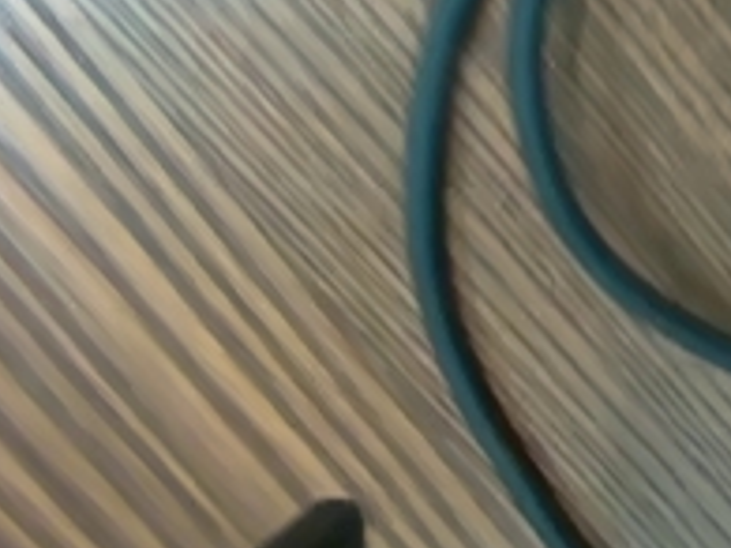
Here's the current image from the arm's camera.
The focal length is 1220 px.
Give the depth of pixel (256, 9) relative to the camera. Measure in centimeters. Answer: 14.5
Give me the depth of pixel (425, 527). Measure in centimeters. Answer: 17.0
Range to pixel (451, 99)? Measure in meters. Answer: 0.141
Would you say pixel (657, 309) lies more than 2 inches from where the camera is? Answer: Yep.
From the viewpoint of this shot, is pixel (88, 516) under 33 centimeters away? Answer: Yep.
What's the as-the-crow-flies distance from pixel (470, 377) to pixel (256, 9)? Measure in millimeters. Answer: 51
